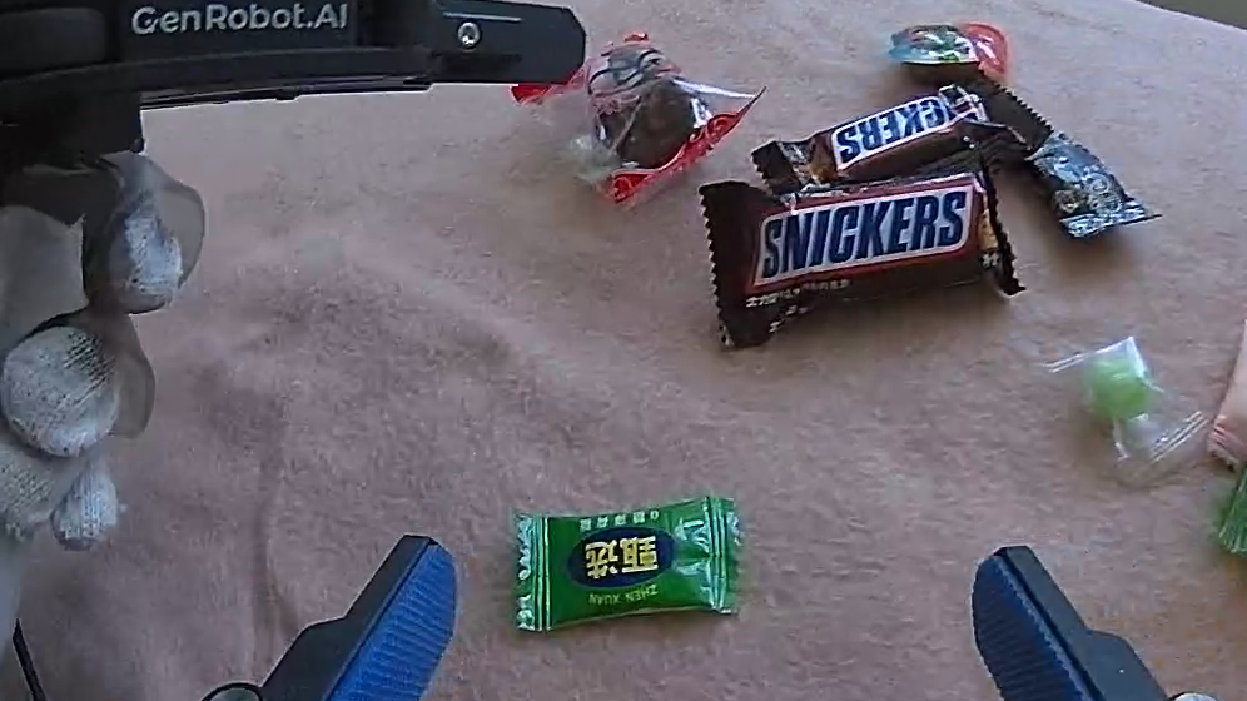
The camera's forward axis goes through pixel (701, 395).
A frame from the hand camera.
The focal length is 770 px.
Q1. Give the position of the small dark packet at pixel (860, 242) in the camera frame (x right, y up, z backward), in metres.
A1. [0.036, 0.024, -0.178]

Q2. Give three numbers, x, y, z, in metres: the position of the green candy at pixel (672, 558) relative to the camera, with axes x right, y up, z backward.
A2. [-0.007, -0.043, -0.151]

